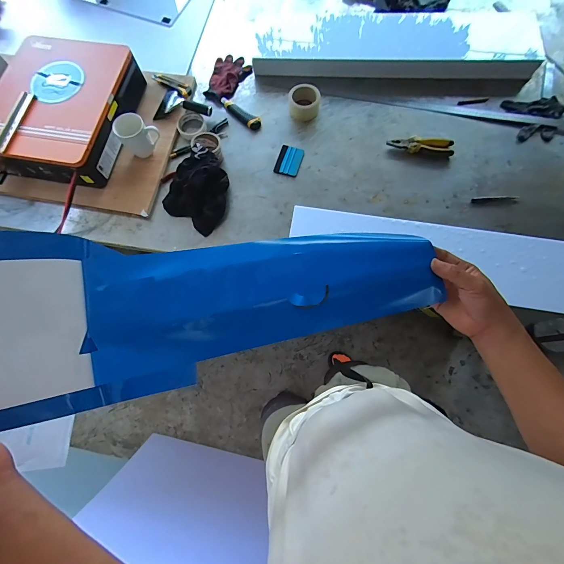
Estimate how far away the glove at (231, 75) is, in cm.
100.7
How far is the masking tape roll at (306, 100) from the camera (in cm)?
95.2
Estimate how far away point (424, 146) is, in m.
0.89
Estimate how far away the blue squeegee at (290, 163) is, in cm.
91.8
